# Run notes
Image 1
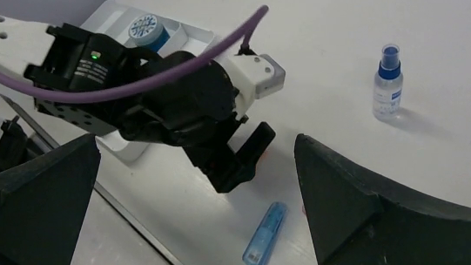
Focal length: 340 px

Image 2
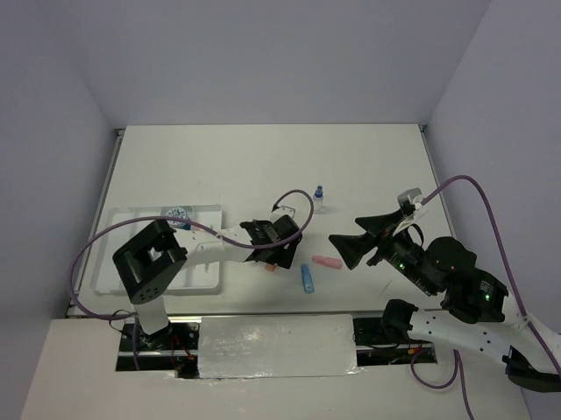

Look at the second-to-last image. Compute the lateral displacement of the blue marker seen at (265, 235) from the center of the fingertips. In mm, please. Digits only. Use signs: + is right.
75

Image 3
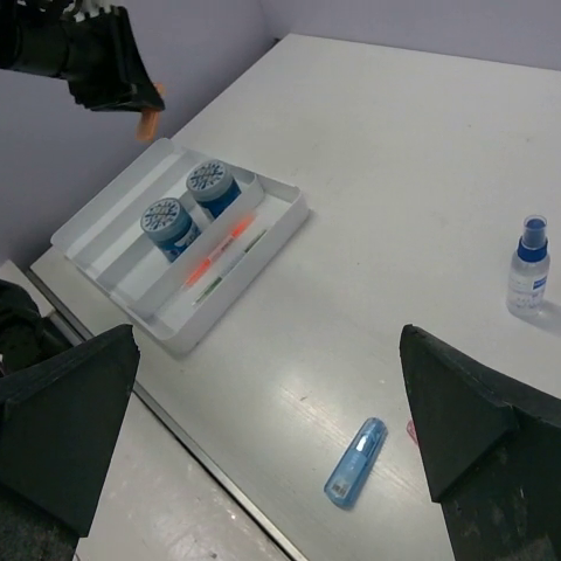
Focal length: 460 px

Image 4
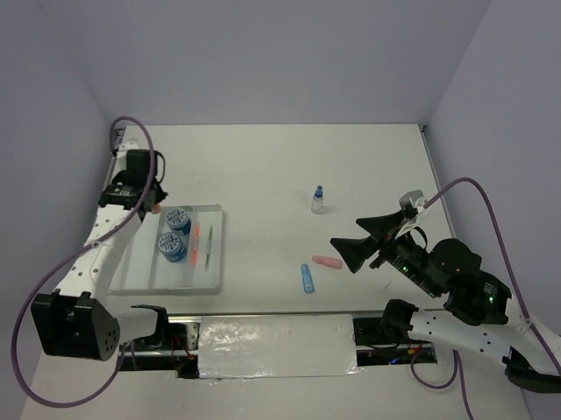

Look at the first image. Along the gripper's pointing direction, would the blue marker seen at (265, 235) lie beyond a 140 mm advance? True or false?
false

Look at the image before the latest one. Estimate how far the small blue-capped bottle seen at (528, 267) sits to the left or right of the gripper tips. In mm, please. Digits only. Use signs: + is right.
217

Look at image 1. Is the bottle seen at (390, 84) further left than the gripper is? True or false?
false

